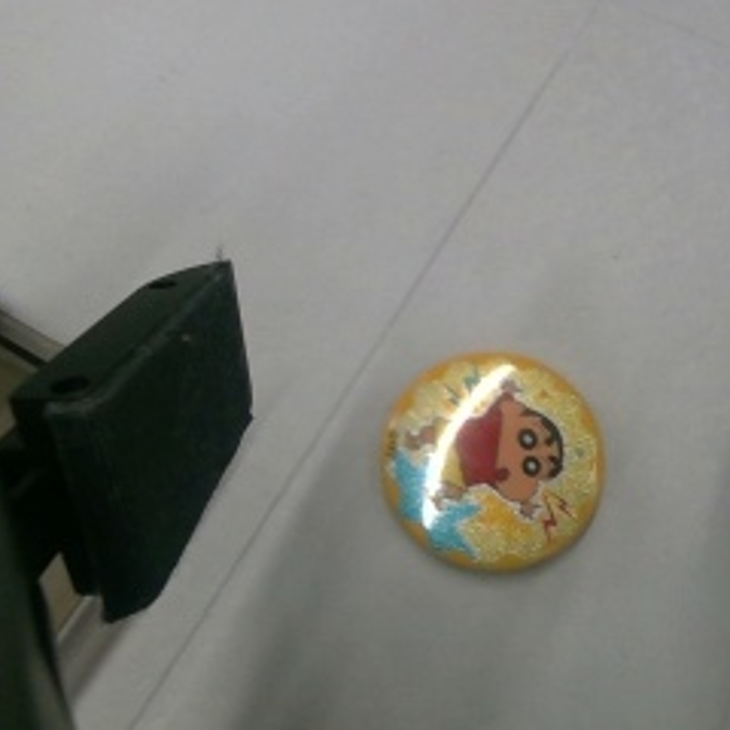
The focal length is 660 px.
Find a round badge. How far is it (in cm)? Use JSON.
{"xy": [494, 439], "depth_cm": 13.0}
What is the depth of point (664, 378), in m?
0.143
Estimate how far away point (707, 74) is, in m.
0.176
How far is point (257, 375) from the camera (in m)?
0.140
